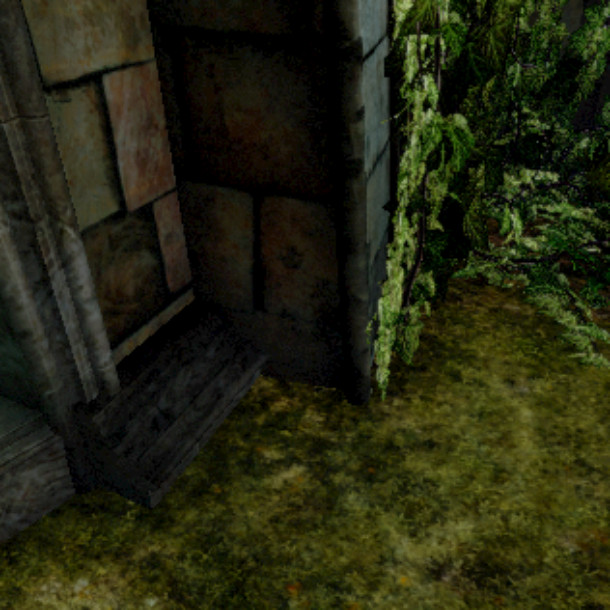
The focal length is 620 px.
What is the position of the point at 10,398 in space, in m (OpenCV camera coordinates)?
(-1.05, 0.35, 2.18)

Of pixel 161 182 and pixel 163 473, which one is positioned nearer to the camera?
pixel 163 473

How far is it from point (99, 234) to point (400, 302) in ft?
3.74

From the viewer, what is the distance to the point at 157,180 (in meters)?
2.46

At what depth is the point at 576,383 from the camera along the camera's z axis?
271 centimetres

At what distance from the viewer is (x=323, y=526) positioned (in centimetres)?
209

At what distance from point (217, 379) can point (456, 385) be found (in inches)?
41.4

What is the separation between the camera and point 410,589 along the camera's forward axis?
1.85m

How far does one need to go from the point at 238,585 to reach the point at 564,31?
4.24 metres

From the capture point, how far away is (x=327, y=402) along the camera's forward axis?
2.69 m

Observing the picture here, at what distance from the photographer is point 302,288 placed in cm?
259

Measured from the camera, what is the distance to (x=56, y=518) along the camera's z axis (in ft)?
6.92

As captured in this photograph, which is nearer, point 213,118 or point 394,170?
point 213,118

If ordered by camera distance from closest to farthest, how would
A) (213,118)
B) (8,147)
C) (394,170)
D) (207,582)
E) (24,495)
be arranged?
(8,147), (207,582), (24,495), (213,118), (394,170)

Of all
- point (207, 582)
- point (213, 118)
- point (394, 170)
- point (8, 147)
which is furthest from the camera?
point (394, 170)

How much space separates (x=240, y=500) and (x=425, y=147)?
140 centimetres

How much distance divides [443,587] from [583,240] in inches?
89.7

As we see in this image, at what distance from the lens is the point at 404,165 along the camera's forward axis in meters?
2.78

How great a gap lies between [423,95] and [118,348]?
4.53 ft

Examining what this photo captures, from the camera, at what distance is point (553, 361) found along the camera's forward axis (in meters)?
2.84

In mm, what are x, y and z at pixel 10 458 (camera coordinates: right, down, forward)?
(-958, 507, 1961)

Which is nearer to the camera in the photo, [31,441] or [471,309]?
[31,441]

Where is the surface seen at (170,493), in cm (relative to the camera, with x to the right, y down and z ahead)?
(-50, 71, 223)
